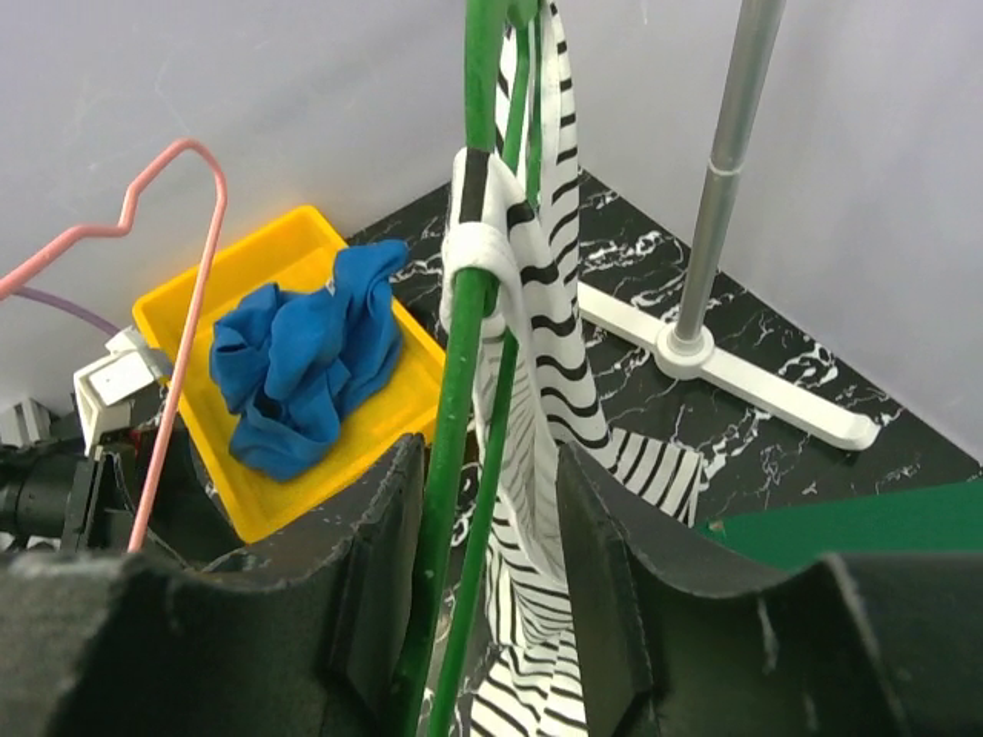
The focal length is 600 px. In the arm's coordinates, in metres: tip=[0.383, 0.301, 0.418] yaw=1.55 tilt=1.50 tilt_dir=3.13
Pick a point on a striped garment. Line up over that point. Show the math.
Striped garment: pixel (496, 234)
Spot straight below the gripper: (490, 453)
Error right in the picture ≈ 0.007 m
Error up in the picture ≈ 0.031 m
Picture right, in the arm's axes = (cos(yaw), sin(yaw)) = (cos(1.55), sin(1.55)) = (0.021, 1.000)
Picture up, in the arm's axes = (-sin(yaw), cos(yaw)) = (-1.000, 0.021)
Move = error right * picture right + error up * picture up = 0.007 * (0.021, 1.000) + 0.031 * (-1.000, 0.021) = (-0.031, 0.008) m
New position = tip + move = (0.383, 0.301) + (-0.031, 0.008) = (0.352, 0.309) m
Length of the move = sqrt((-0.031)^2 + 0.008^2) = 0.032 m
Lined up to begin with (within 0.02 m)? 0.032 >= 0.02, so no
